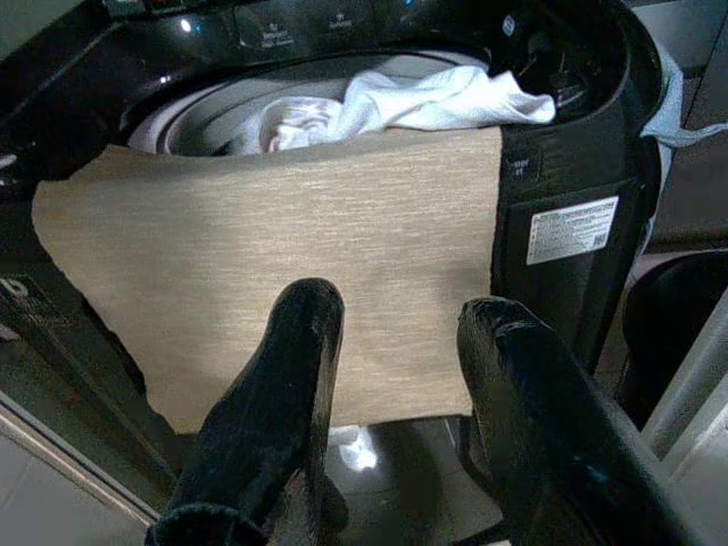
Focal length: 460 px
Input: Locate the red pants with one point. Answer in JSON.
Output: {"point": null}
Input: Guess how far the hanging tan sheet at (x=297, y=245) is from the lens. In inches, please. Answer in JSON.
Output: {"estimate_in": 12.6}
